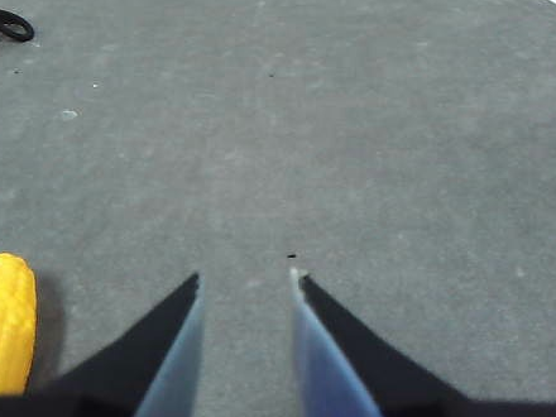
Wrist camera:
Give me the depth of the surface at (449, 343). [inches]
10.9in
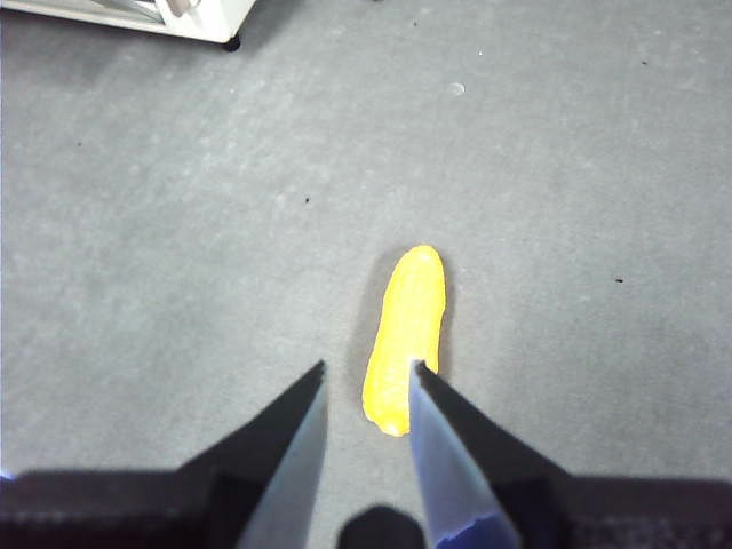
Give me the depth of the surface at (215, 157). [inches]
17.5in
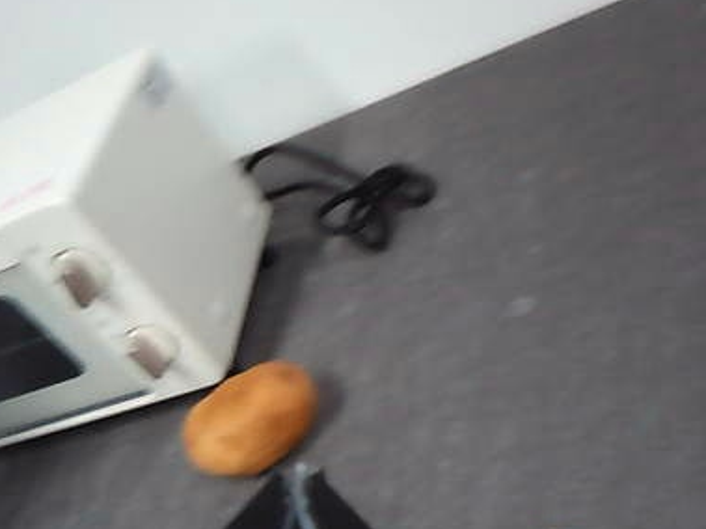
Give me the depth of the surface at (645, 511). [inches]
16.0in
